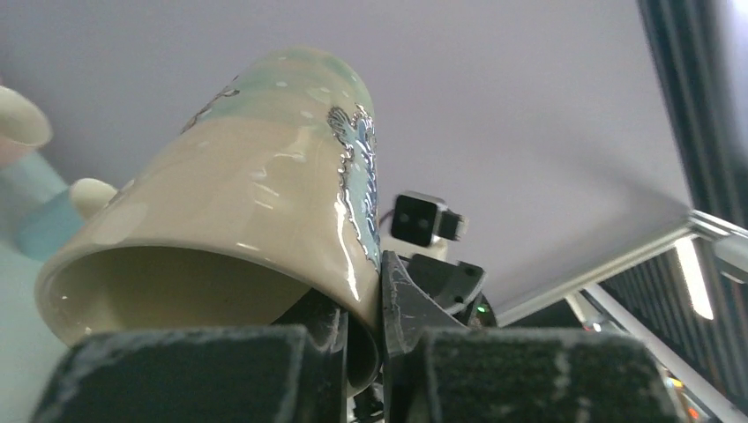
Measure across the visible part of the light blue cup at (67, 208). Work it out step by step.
Physical size: about 13.0 cm
Opposite edges: (21, 252), (99, 180)
Size in the image = sqrt((99 - 21)^2 + (252 - 180)^2) = 106 px
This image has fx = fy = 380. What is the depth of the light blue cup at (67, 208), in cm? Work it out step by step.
Distance = focal length * physical size / size in the image = 380 * 13.0 / 106 = 46.6 cm
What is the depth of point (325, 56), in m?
0.175
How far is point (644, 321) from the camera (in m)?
3.548
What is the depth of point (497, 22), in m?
0.598
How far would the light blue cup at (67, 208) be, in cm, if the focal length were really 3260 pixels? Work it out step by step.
Distance = focal length * physical size / size in the image = 3260 * 13.0 / 106 = 399.8 cm
